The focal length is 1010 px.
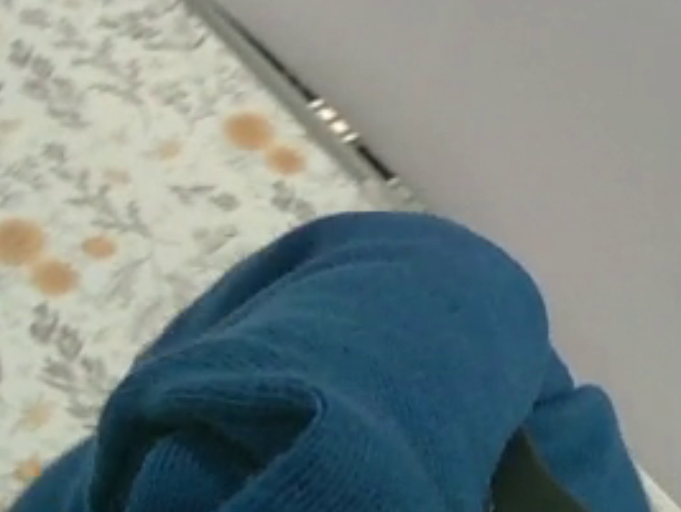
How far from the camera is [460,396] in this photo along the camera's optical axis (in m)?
0.105

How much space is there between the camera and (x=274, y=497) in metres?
0.083

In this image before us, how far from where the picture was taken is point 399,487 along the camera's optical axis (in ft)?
0.280

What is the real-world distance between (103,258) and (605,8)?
0.381m

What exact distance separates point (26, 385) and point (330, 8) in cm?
36.0

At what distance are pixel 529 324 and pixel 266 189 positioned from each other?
2.193ft

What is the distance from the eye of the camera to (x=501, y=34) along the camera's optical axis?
2.159ft

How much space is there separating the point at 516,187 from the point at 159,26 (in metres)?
0.355

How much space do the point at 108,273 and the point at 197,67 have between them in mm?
222

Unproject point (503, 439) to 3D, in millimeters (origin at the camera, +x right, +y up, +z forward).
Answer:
(18, -20, 110)

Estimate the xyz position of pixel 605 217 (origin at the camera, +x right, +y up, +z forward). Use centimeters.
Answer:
(17.6, 2.5, 64.9)

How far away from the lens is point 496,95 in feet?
2.253

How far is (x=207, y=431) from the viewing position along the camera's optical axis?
0.094m

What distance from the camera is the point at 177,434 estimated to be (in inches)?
3.75

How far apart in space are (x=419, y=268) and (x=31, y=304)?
0.608 meters

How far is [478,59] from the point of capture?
687 mm

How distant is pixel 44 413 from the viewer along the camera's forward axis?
0.649 m

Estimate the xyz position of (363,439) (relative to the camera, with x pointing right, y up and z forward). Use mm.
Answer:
(2, -16, 86)
